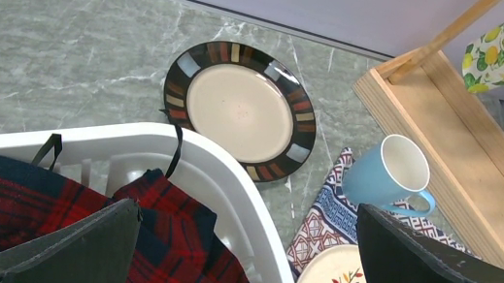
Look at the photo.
Question: From the camera's perspective, should a hand pushing the blue mug at <386, 174> sideways toward the gripper start on its left or right side?
Answer: right

Question: Is a small rightward camera yaw a good way to centre the blue mug at <386, 174>?
Answer: yes

